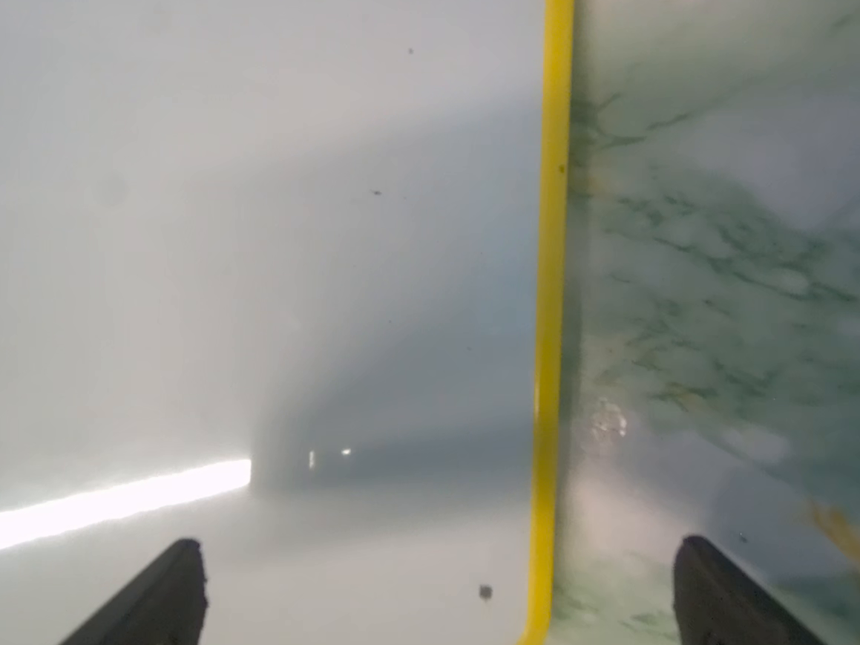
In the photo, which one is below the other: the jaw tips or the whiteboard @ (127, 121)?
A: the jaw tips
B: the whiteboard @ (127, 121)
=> A
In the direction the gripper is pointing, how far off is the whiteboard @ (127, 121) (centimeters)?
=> 5 cm
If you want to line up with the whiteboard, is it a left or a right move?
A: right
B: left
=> B
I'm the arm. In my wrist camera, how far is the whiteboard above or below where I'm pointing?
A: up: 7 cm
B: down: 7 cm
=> A
